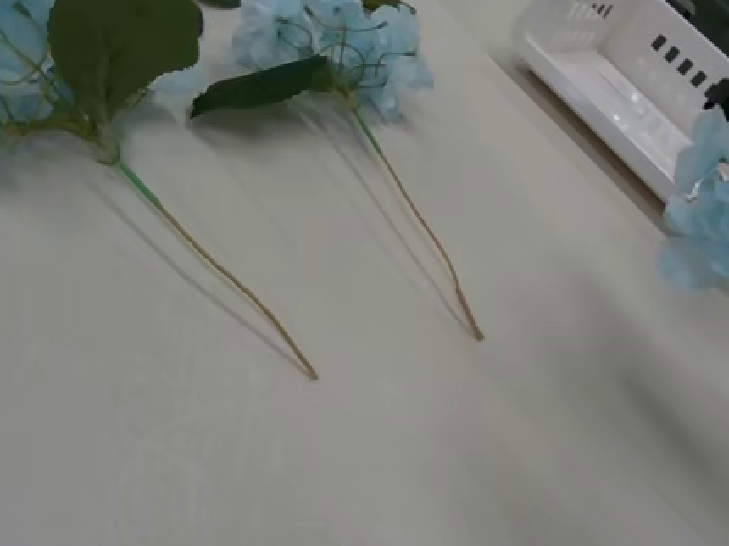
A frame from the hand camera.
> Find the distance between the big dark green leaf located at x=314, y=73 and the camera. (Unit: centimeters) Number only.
46
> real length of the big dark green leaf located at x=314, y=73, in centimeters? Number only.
10
